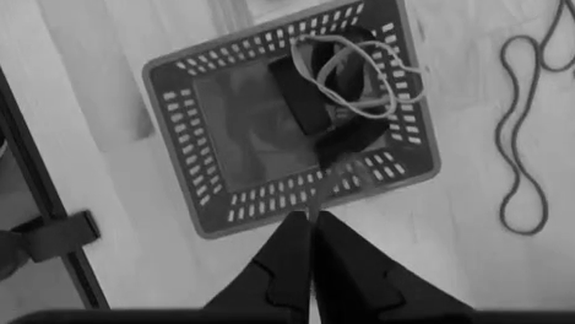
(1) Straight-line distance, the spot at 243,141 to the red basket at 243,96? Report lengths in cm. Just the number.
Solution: 3.3
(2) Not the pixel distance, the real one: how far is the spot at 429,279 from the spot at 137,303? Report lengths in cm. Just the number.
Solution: 23.3
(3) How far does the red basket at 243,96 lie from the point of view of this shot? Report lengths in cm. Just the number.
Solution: 28.4
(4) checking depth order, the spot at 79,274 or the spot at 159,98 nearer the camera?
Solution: spot at 159,98
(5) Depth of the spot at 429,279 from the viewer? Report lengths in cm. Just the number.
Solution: 31.4
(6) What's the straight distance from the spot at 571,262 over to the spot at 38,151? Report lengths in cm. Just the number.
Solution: 41.6
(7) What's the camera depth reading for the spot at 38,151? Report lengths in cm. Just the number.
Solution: 29.1
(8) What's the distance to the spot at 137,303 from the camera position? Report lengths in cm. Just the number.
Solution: 31.5
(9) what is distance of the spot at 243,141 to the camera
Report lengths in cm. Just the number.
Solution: 29.1
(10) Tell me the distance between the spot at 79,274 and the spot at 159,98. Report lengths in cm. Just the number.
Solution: 17.7
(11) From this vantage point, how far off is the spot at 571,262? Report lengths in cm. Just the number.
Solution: 31.2
